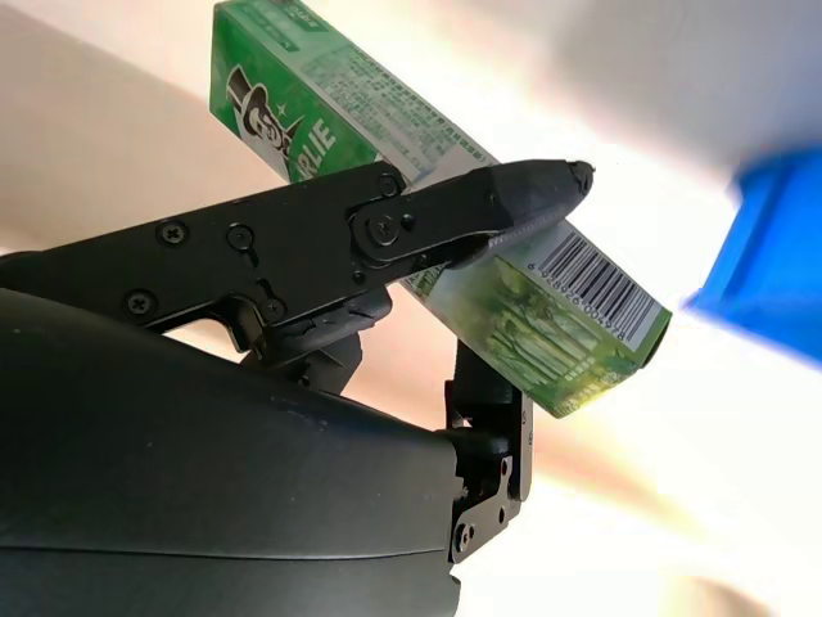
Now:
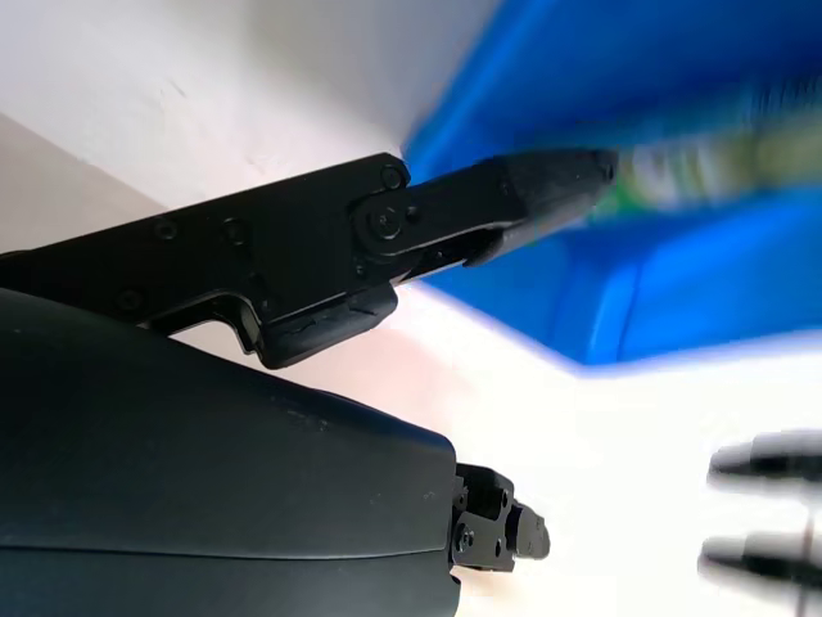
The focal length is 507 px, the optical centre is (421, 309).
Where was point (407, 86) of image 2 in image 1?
[796, 89]
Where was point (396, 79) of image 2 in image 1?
[781, 82]
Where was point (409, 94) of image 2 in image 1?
[792, 97]
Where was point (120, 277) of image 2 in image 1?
on the gripper
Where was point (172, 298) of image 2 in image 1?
on the gripper
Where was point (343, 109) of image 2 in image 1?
[670, 114]
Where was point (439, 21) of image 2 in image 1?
out of view
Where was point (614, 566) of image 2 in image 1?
out of view
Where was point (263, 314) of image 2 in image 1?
on the gripper
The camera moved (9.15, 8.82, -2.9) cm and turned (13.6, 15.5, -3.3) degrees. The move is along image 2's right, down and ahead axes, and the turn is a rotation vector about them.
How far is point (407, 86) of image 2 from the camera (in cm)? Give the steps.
Same point in image 1: (796, 89)
Lens distortion: small
Corrected for the turn = (796, 89) rotated by (-13.6, -15.5, 3.3) degrees = (607, 255)
Shift in x = 607 − 407 = 200 px
Pixels from centre = 607 − 421 = 186 px
Depth = (focal length × move right − pixels from centre × move ahead) ÷ shift = (507 × 9.15 − 186 × (-2.9)) ÷ 200 = (4639.05 − (-539.4)) ÷ 200 = 5178.45 ÷ 200 = 25.9 cm
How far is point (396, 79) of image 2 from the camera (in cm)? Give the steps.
Same point in image 1: (781, 82)
Lens distortion: small
Corrected for the turn = (781, 82) rotated by (-13.6, -15.5, 3.3) degrees = (596, 248)
Shift in x = 596 − 396 = 200 px
Pixels from centre = 596 − 421 = 175 px
Depth = (focal length × move right − pixels from centre × move ahead) ÷ shift = (507 × 9.15 − 175 × (-2.9)) ÷ 200 = (4639.05 − (-507.5)) ÷ 200 = 5146.55 ÷ 200 = 25.7 cm
